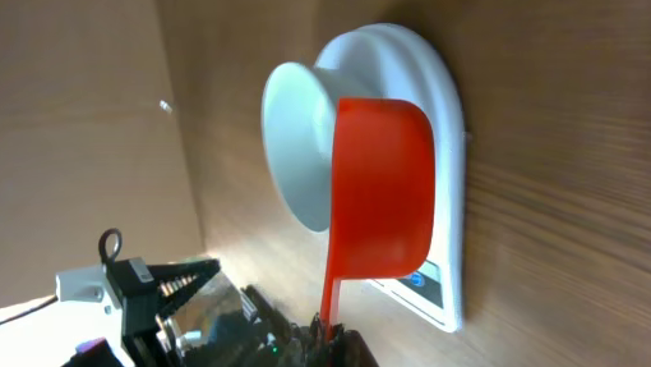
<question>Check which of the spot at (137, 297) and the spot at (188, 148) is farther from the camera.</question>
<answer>The spot at (188, 148)</answer>
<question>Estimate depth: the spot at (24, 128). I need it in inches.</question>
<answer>35.5 inches</answer>
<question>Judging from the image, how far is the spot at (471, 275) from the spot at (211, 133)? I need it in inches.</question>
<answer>24.7 inches</answer>
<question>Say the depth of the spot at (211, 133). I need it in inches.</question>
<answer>31.7 inches</answer>
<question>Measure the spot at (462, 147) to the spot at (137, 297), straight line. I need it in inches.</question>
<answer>9.6 inches</answer>
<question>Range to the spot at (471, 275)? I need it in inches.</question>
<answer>11.6 inches</answer>
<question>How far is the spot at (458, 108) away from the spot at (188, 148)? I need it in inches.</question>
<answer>33.9 inches</answer>
